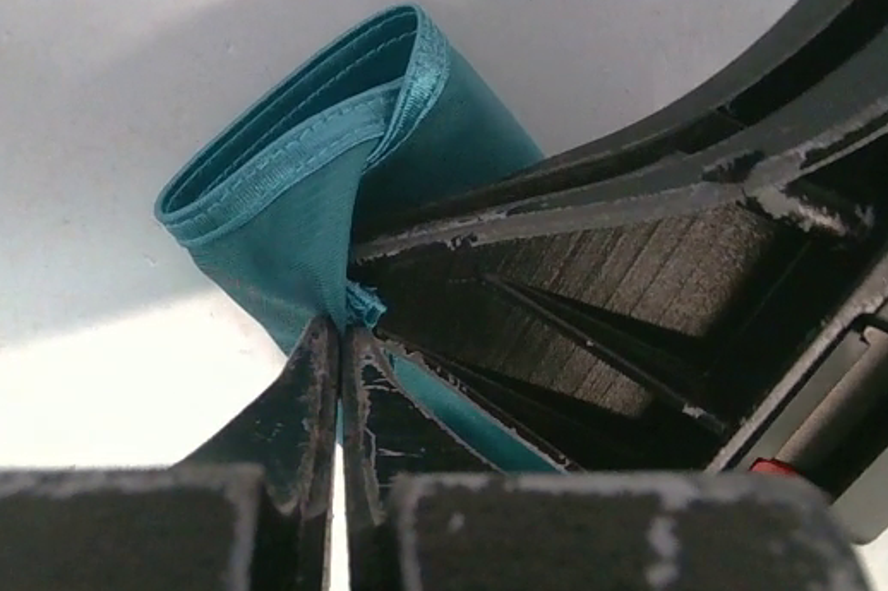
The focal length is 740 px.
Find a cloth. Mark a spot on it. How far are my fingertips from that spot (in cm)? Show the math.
Where the fingertips would meet: at (345, 342), depth ≈ 14.9 cm
Cloth: at (383, 131), depth ≈ 14.2 cm
Forward = object depth - fingertip depth = 14.2 - 14.9 = -0.7 cm
Right of the fingertips ≈ 0.7 cm
Down from the fingertips ≈ -4.2 cm
Total distance = sqrt(forward^2 + right^2 + down^2) = sqrt((-0.7)^2 + 0.7^2 + (-4.2)^2) = 4.3 cm
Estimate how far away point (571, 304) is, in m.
0.137
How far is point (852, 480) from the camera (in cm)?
11.8
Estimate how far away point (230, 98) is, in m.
0.156
